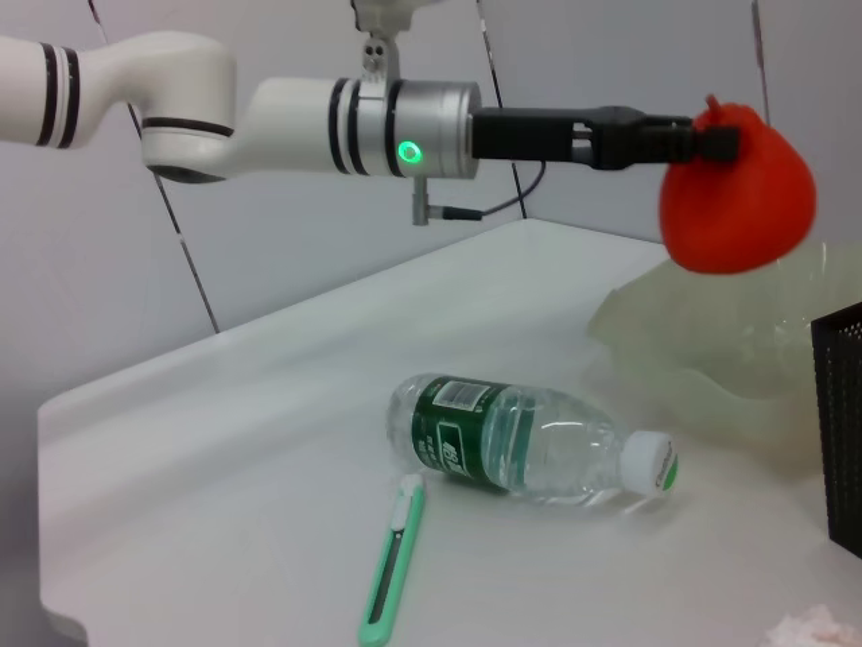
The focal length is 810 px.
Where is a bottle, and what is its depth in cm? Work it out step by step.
Location: (536, 444)
Edges: (522, 493), (543, 389)
Size in pixels = √((543 − 522)² + (493 − 389)²) = 106 px
Real size ≈ 6.0 cm
Depth = focal length × real size ÷ size in pixels = 810 × 6.0 ÷ 106 = 45.8 cm
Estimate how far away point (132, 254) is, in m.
0.878
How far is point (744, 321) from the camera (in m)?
0.585
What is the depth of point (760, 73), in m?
0.642
